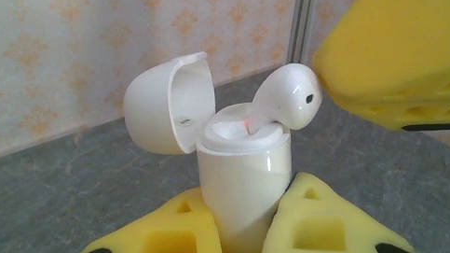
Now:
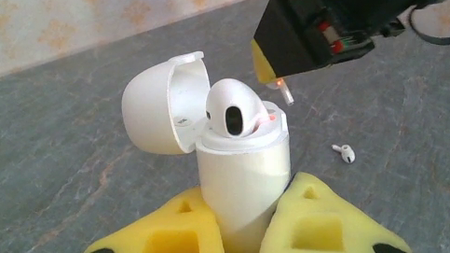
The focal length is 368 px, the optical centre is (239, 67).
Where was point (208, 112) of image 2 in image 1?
moved
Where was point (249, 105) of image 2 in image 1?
moved
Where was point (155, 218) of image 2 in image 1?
on the gripper
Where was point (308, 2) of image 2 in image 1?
moved
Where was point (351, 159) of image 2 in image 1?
out of view
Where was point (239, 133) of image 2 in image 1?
moved
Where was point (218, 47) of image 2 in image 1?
hidden
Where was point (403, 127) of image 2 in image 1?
hidden
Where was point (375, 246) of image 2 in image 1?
on the gripper
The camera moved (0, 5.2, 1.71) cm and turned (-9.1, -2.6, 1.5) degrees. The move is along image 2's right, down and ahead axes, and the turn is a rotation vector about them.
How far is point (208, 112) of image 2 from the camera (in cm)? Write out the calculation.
Match in image 1: it moved, so can't triangulate
Depth by eye: about 8.0 cm
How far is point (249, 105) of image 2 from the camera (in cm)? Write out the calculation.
Match in image 1: it moved, so can't triangulate
Depth by eye: about 7.8 cm
